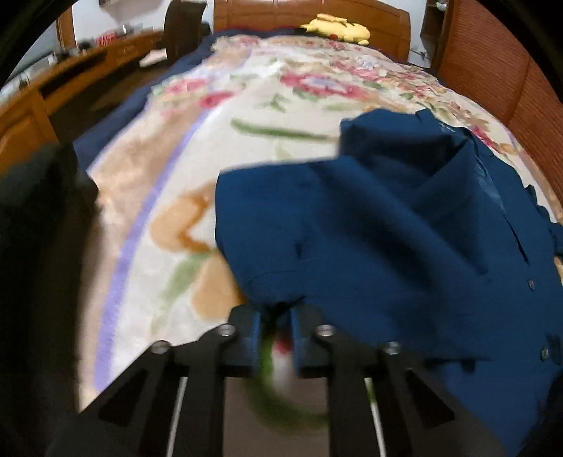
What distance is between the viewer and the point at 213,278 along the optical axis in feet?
0.376

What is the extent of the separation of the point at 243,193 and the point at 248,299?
73 millimetres

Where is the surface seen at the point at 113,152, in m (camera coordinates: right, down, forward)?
(-0.195, -0.102, 0.194)

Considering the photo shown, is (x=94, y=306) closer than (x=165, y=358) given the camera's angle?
No

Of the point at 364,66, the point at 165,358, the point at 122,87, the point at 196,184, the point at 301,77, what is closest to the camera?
the point at 165,358

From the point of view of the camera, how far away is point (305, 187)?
0.492 ft

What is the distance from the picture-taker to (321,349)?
6.9 cm

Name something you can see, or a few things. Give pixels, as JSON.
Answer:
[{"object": "black garment", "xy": [38, 229]}]

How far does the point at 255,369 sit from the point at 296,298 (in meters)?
0.047

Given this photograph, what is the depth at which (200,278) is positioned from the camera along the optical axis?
0.114 meters

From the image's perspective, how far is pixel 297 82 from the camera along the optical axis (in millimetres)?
309

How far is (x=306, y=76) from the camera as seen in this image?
0.344m

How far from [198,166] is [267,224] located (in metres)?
0.088

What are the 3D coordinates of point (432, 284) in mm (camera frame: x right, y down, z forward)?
(90, 28, 97)

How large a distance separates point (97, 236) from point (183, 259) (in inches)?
3.42

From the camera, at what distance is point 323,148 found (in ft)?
0.610

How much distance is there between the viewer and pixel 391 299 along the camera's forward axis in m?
0.109
